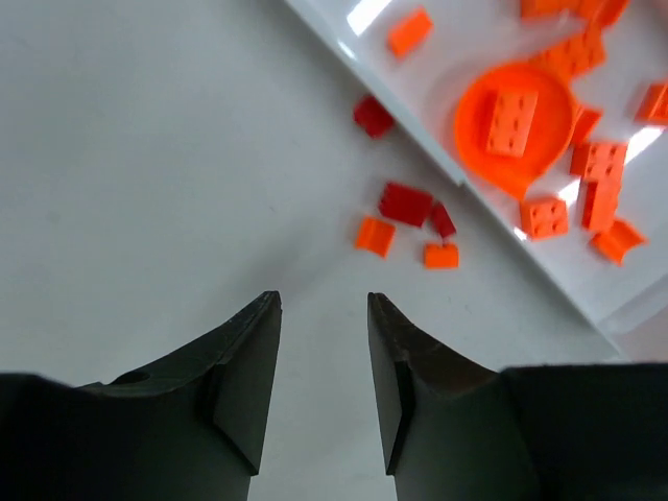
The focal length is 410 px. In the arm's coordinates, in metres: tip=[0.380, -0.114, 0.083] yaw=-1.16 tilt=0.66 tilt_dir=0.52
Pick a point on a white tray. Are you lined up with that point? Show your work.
White tray: pixel (476, 36)
Going straight down, the gripper lands at: (336, 259)
Offset right in the picture: about 0.060 m
Offset up in the picture: about 0.101 m
Picture right, in the arm's axes = (cos(yaw), sin(yaw)) = (cos(-1.16), sin(-1.16)) = (0.399, -0.917)
Picture up, in the arm's axes = (-sin(yaw), cos(yaw)) = (0.917, 0.399)
Move = offset right * picture right + offset up * picture up = 0.060 * (0.399, -0.917) + 0.101 * (0.917, 0.399) = (0.117, -0.015) m
Goal = tip + move = (0.380, -0.114) + (0.117, -0.015) = (0.497, -0.129) m
Distance to move = sqrt(0.117^2 + (-0.015)^2) = 0.118 m
Lined up (within 0.02 m)? 0.118 >= 0.02, so no
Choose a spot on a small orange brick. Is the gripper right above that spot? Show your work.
Small orange brick: pixel (514, 109)
Going straight down, the gripper lands at: (336, 259)
Offset right in the picture: about 0.073 m
Offset up in the picture: about 0.071 m
Picture right, in the arm's axes = (cos(yaw), sin(yaw)) = (cos(-1.16), sin(-1.16)) = (0.399, -0.917)
Picture up, in the arm's axes = (-sin(yaw), cos(yaw)) = (0.917, 0.399)
Move = offset right * picture right + offset up * picture up = 0.073 * (0.399, -0.917) + 0.071 * (0.917, 0.399) = (0.094, -0.039) m
Goal = tip + move = (0.380, -0.114) + (0.094, -0.039) = (0.474, -0.153) m
Distance to move = sqrt(0.094^2 + (-0.039)^2) = 0.102 m
Lined up (within 0.02 m)? 0.102 >= 0.02, so no
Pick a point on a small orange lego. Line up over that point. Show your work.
Small orange lego: pixel (544, 214)
Going straight down, the gripper lands at: (336, 259)
Offset right in the picture: about 0.094 m
Offset up in the picture: about 0.027 m
Picture right, in the arm's axes = (cos(yaw), sin(yaw)) = (cos(-1.16), sin(-1.16)) = (0.399, -0.917)
Picture up, in the arm's axes = (-sin(yaw), cos(yaw)) = (0.917, 0.399)
Move = offset right * picture right + offset up * picture up = 0.094 * (0.399, -0.917) + 0.027 * (0.917, 0.399) = (0.062, -0.075) m
Goal = tip + move = (0.380, -0.114) + (0.062, -0.075) = (0.442, -0.189) m
Distance to move = sqrt(0.062^2 + (-0.075)^2) = 0.097 m
Lined up before the move (within 0.02 m)? 0.097 >= 0.02, so no
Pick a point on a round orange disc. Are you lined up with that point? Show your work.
Round orange disc: pixel (508, 172)
Going straight down, the gripper lands at: (336, 259)
Offset right in the picture: about 0.075 m
Offset up in the picture: about 0.045 m
Picture right, in the arm's axes = (cos(yaw), sin(yaw)) = (cos(-1.16), sin(-1.16)) = (0.399, -0.917)
Picture up, in the arm's axes = (-sin(yaw), cos(yaw)) = (0.917, 0.399)
Move = offset right * picture right + offset up * picture up = 0.075 * (0.399, -0.917) + 0.045 * (0.917, 0.399) = (0.071, -0.051) m
Goal = tip + move = (0.380, -0.114) + (0.071, -0.051) = (0.451, -0.165) m
Distance to move = sqrt(0.071^2 + (-0.051)^2) = 0.087 m
Lined up (within 0.02 m)? 0.087 >= 0.02, so no
